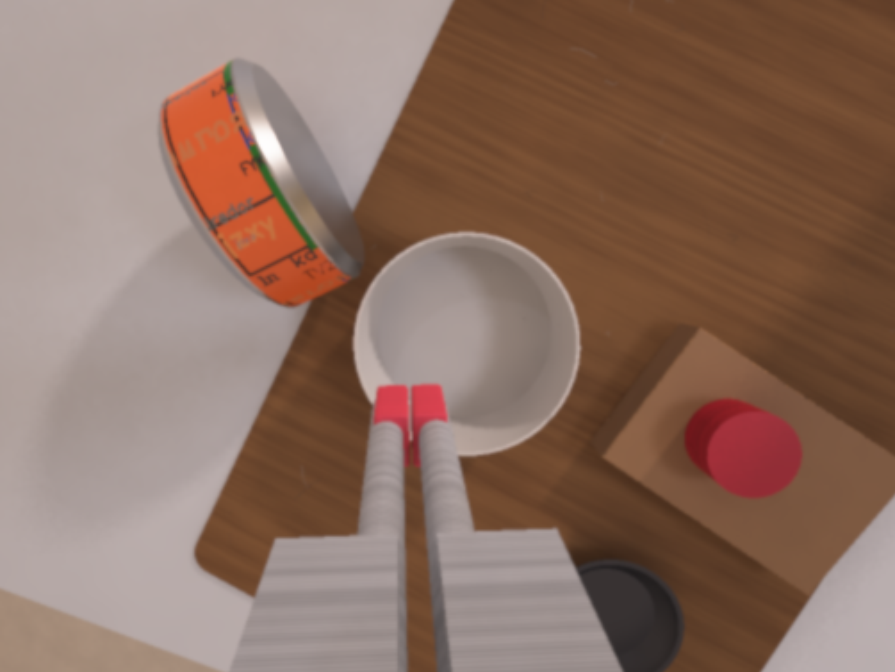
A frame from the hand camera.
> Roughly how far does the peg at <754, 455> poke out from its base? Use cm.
1.8
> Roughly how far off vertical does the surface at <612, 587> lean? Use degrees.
90
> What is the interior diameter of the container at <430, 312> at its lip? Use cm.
8.2
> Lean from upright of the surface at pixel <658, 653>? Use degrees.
41
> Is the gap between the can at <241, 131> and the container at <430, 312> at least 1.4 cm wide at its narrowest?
No
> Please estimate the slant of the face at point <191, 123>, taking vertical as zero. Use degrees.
68
